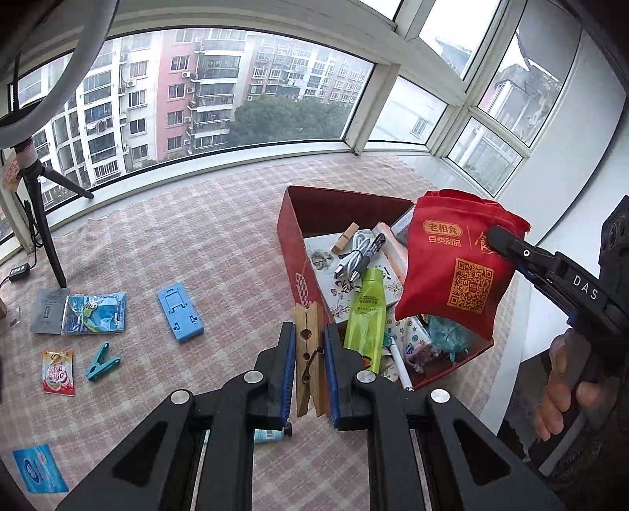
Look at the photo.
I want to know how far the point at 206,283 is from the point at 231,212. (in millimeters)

I'd say 148 mm.

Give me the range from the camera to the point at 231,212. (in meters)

The depth is 0.40 m.

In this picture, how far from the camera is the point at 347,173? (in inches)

Approximately 24 in.

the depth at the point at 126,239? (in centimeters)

It's about 30 cm away.

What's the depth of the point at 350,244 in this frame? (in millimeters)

Looks like 322 mm.

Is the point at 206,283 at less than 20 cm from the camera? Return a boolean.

false

